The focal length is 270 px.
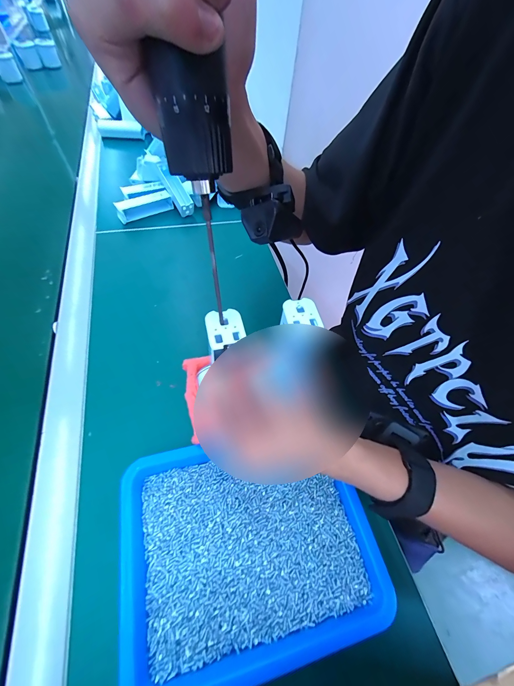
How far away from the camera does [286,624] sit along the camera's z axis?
0.736ft

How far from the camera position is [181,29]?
95 millimetres

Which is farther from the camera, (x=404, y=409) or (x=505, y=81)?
(x=404, y=409)

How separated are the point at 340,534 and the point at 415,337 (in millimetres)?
201

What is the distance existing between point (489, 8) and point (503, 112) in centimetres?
5.6

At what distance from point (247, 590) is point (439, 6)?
0.453m

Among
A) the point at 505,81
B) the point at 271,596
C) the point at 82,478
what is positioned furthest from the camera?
the point at 82,478

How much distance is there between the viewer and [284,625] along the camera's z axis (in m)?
0.224

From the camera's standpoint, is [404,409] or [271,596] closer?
[271,596]

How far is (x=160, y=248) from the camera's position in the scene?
1.585 ft

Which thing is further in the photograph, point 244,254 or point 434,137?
point 244,254

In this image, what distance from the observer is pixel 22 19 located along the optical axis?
5.437ft

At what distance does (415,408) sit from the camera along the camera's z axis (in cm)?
30.5

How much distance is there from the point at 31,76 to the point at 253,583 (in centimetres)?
171.3

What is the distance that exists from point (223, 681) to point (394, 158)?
0.421 metres

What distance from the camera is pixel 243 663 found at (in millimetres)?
204

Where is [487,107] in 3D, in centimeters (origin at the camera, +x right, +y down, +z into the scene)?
(14.3, -14.6, 16.9)

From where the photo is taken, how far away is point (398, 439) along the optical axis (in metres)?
0.251

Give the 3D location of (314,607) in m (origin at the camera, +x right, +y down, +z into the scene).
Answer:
(0.049, 0.224, 0.230)

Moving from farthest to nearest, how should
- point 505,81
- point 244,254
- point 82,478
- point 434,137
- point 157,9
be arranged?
point 244,254 > point 82,478 > point 434,137 > point 505,81 > point 157,9

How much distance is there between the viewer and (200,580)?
0.237 m

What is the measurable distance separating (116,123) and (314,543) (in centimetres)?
95.3

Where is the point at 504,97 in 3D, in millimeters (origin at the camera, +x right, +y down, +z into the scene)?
(147, -145, 161)
